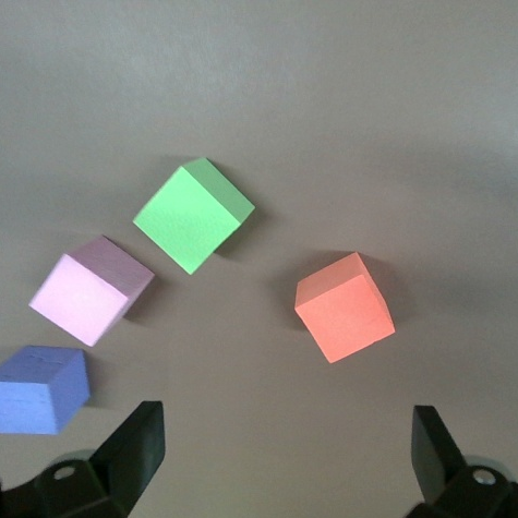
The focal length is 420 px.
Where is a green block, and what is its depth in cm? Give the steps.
Position in the image: (196, 209)
Edges: (160, 246), (226, 180)
Span in the image = √((226 − 160)² + (246 − 180)²) = 93 px
True span ≈ 7.7 cm
Depth = focal length × true span ÷ span in the image = 420 × 7.7 ÷ 93 = 34.8 cm
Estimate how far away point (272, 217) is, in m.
0.380
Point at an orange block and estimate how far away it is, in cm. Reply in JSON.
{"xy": [339, 302], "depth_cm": 34.0}
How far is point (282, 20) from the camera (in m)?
0.325
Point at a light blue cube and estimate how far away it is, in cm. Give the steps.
Position in the image: (34, 393)
Edges: (34, 346), (34, 433)
Span in the image = 433 − 346 = 87 px
True span ≈ 8.5 cm
Depth = focal length × true span ÷ span in the image = 420 × 8.5 ÷ 87 = 41.0 cm
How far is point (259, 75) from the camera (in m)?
0.339
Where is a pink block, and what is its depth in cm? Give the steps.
Position in the image: (97, 280)
Edges: (62, 327), (120, 248)
Span in the image = √((120 − 62)² + (327 − 248)²) = 98 px
True span ≈ 8.3 cm
Depth = focal length × true span ÷ span in the image = 420 × 8.3 ÷ 98 = 35.6 cm
